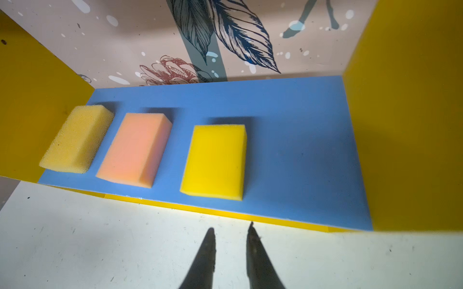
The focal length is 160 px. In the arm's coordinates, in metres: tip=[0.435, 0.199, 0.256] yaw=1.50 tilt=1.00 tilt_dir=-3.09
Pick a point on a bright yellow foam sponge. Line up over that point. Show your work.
Bright yellow foam sponge: pixel (214, 169)
Spot straight below the gripper: (246, 237)
Offset right in the image ≈ -0.030 m
Offset up in the image ≈ 0.065 m
Image right, in the arm's axes = (cos(yaw), sin(yaw)) = (cos(1.50), sin(1.50)) = (0.071, 0.997)
Image up, in the arm's axes = (-sin(yaw), cos(yaw)) = (-0.997, 0.071)
Move = offset right × image right + offset up × image up = -0.030 × (0.071, 0.997) + 0.065 × (-0.997, 0.071) = (-0.067, -0.025) m
Goal = tip + move = (0.435, 0.199) + (-0.067, -0.025) = (0.368, 0.174) m
Length of the move = √((-0.067)² + (-0.025)²) = 0.072 m
Lined up to begin with (within 0.02 m)? 0.072 ≥ 0.02, so no
